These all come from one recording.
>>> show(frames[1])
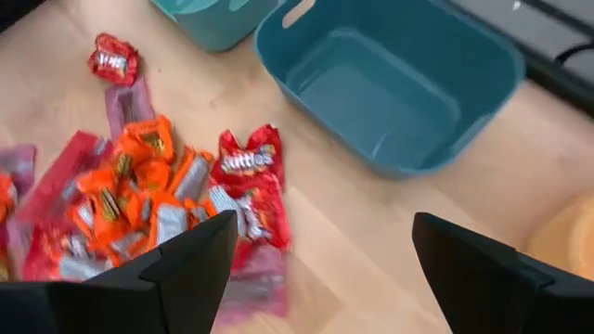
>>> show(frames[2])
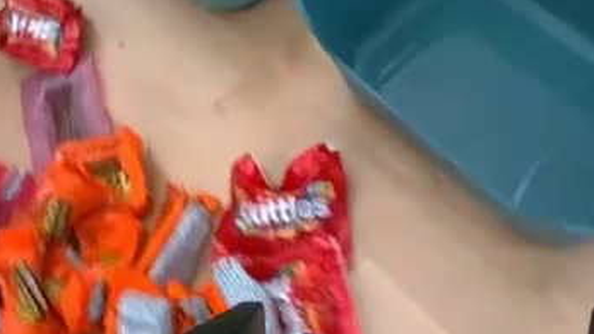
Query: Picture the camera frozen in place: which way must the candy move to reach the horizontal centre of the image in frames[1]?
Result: right
